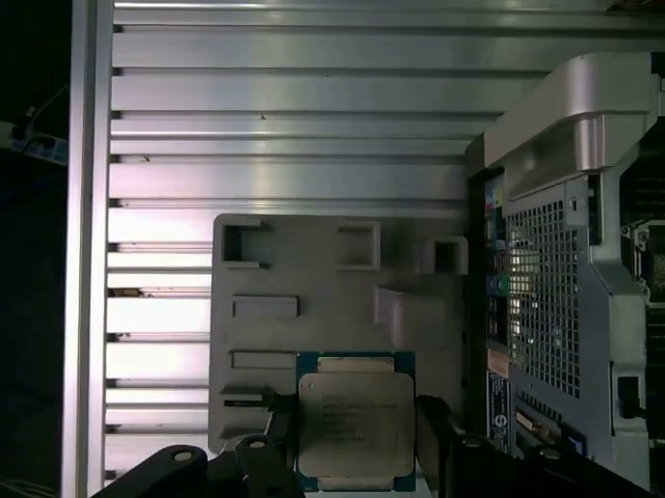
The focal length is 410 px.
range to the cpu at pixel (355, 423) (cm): 15.0
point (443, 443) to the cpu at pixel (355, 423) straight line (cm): 4.1
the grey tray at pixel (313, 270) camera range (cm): 35.5
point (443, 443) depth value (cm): 11.7
